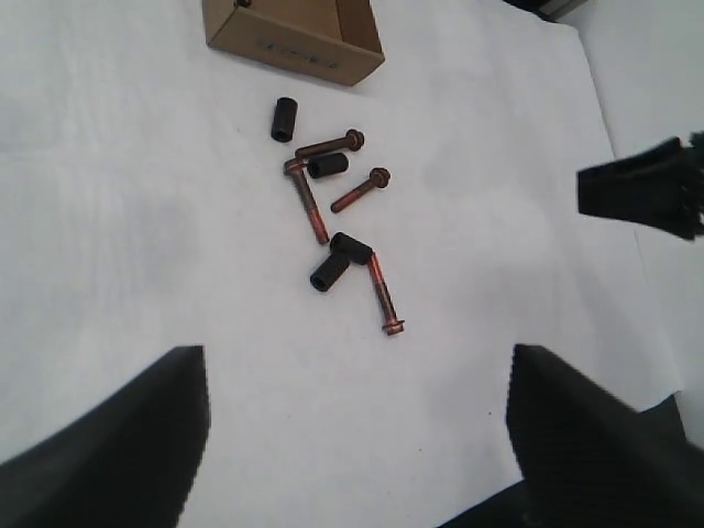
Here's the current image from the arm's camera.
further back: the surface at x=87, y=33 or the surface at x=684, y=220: surface at x=87, y=33
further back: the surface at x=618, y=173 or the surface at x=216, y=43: surface at x=216, y=43
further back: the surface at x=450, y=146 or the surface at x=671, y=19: surface at x=671, y=19
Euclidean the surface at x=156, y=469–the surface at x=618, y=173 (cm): 33.0
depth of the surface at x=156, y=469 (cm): 9.2
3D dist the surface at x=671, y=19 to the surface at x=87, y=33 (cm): 77.1
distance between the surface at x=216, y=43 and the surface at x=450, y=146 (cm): 27.7
